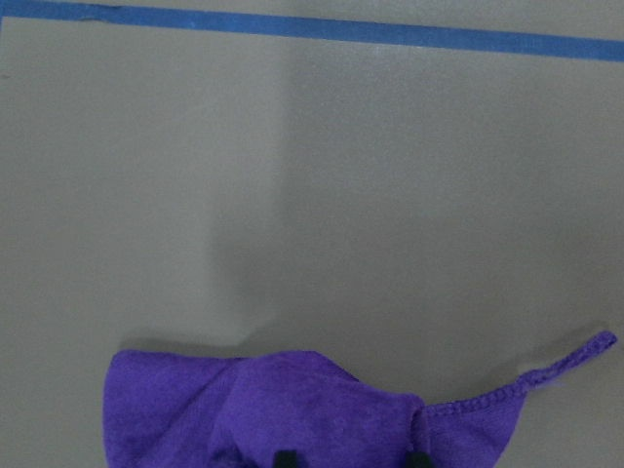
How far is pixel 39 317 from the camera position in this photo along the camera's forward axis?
0.767ft

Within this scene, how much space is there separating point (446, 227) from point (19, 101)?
228mm

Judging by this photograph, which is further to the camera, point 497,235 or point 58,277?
point 58,277

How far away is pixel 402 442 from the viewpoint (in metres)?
0.15

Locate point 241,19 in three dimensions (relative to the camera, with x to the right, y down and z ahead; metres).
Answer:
(-0.036, -0.106, 0.225)

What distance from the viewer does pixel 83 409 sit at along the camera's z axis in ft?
0.76

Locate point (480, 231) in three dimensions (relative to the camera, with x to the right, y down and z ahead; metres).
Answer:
(0.079, 0.000, 0.213)

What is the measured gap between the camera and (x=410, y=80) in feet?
0.71

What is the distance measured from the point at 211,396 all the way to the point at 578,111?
215 mm

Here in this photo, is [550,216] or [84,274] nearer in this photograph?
[550,216]

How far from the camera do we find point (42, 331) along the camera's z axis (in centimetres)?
23.4

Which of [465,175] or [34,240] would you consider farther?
[34,240]

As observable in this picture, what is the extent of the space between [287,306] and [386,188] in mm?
75

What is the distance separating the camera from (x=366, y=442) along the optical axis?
15.0 centimetres

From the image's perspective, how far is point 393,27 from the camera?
0.713 ft

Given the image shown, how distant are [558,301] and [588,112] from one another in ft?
0.29

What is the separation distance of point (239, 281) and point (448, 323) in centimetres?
10.3

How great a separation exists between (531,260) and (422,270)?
0.165 feet

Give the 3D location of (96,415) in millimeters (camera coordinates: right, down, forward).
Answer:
(-111, 94, 230)

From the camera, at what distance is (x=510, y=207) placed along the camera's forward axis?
211 millimetres

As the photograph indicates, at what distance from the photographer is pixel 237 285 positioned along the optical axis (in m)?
0.22
